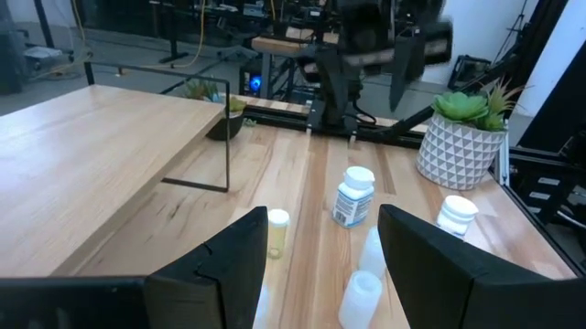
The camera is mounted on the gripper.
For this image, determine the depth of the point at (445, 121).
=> approx. 547 millimeters
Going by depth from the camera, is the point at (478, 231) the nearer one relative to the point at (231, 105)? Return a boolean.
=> true
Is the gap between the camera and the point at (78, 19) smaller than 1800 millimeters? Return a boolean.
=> false
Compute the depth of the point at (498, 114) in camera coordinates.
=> approx. 540 millimeters
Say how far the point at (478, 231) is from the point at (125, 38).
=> approx. 5566 millimeters
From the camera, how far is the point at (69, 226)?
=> approx. 188 millimeters
